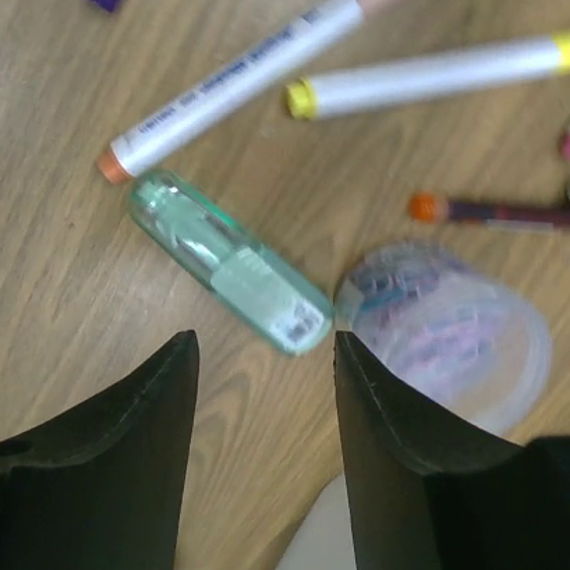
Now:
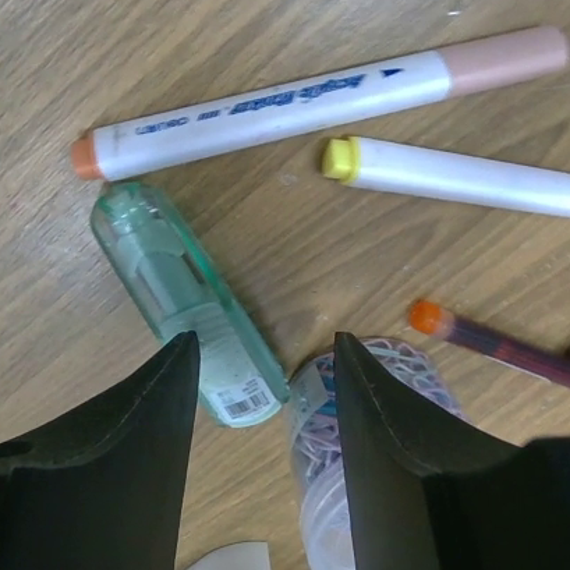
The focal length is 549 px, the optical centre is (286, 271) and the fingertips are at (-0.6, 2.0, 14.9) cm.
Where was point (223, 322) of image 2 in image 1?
[259, 263]
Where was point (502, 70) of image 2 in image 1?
out of view
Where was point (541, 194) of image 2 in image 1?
[473, 73]
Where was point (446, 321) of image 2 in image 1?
[443, 207]
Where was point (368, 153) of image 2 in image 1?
[321, 88]
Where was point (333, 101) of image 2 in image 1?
[277, 53]
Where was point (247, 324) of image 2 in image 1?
[280, 262]
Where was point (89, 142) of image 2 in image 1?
[110, 154]
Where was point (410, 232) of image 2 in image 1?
[382, 141]
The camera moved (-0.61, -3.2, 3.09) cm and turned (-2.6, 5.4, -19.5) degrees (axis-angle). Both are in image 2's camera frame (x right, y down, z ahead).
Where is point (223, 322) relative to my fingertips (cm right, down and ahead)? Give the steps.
Match in image 1: (259, 263)
Lens distortion: small
Without the rotation = (259, 263) rotated by (2.6, -5.4, 19.5) degrees = (216, 221)
Parallax in y = 221 − 322 = -101 px
Pixels from centre = 221 − 271 = -50 px
Depth = (focal length × move down − pixels from centre × move ahead) / parallax = (549 × (-3.2) − (-50) × 3.09) / (-101) = (-1756.8 − (-154.5)) / (-101) = -1602.3 / (-101) = 15.9 cm
Right of the camera = (x − centre x) × depth / focal length = (223 − 286) × 15.9 / 549 = -1.8 cm
Down from the camera = (y − centre y) × depth / focal length = (322 − 271) × 15.9 / 549 = 1.5 cm
Offset = (right, down, depth) − fingertips = (-1.8, 1.5, 15.9) − (-0.6, 2.0, 14.9) = (-1.2, -0.5, 1.0) cm
Between the fingers? maybe
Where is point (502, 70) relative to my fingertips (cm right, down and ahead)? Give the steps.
Match in image 1: out of view, so can't triangulate
Estimated depth ≈ 13.2 cm
Right of the camera = (x − centre x) × depth / focal length = (502 − 286) × 13.2 / 549 = 5.2 cm
Down from the camera = (y − centre y) × depth / focal length = (70 − 271) × 13.2 / 549 = -4.8 cm
Offset = (right, down, depth) − fingertips = (5.2, -4.8, 13.2) − (-0.6, 2.0, 14.9) = (5.8, -6.8, -1.7) cm
Between the fingers? no
